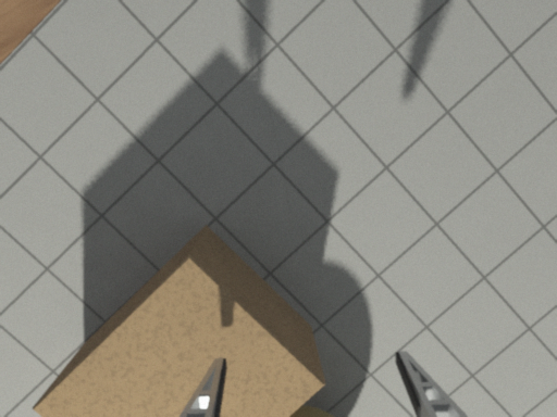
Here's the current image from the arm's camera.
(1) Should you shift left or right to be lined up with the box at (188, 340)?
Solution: Left, I think.
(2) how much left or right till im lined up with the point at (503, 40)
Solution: Roughly 4.0 inches to the right for the point at (503, 40).
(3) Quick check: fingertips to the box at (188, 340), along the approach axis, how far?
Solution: 0.4 inches.
